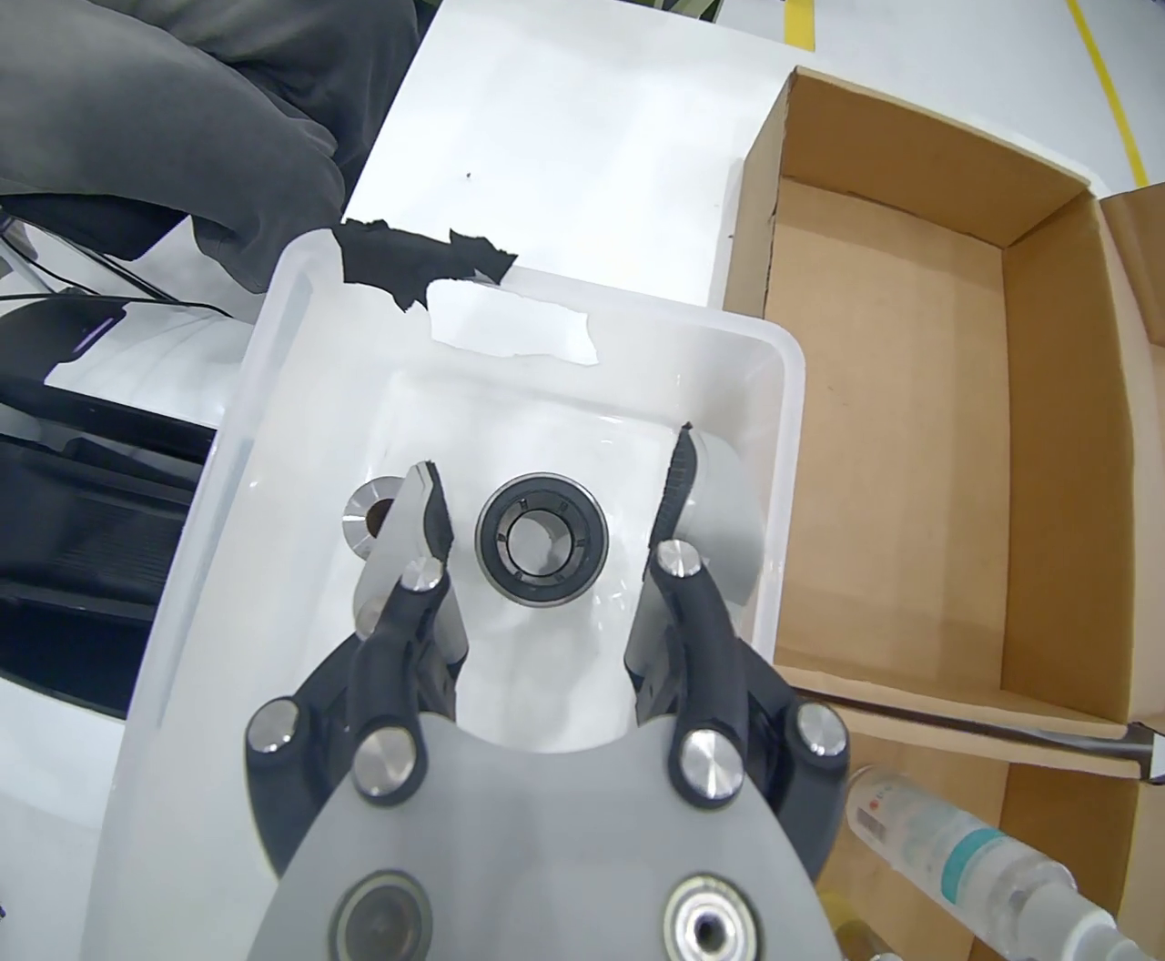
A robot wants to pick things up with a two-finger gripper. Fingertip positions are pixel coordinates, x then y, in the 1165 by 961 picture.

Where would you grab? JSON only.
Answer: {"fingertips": [[460, 541], [623, 538]]}

